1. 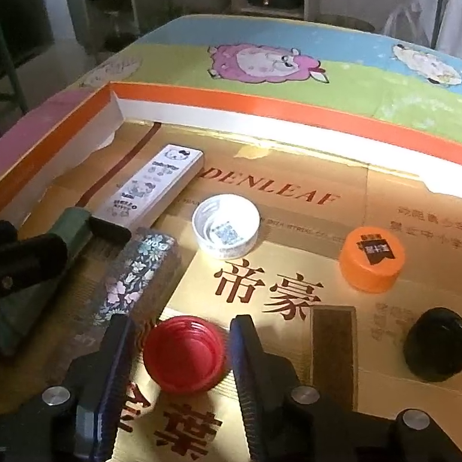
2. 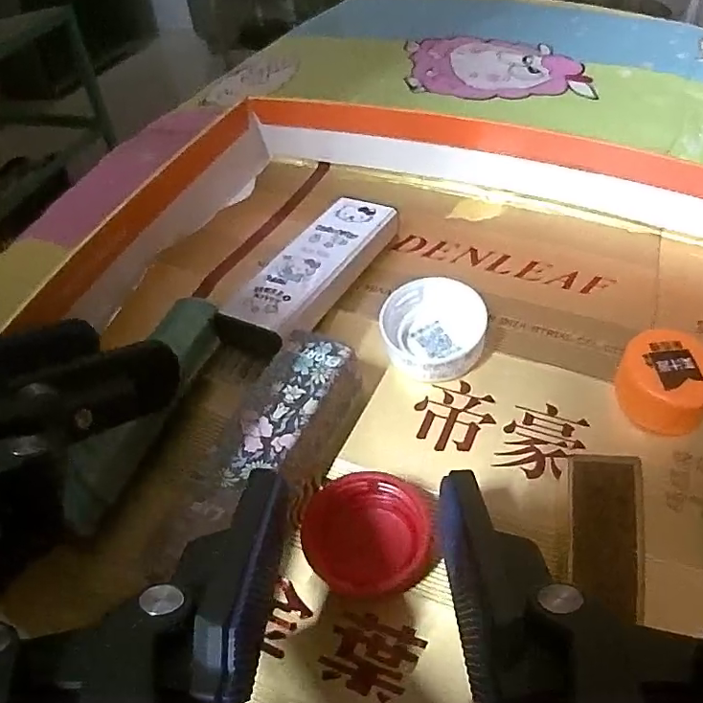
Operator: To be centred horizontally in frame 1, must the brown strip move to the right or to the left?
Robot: Left.
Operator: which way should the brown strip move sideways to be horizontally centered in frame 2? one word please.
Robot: Left.
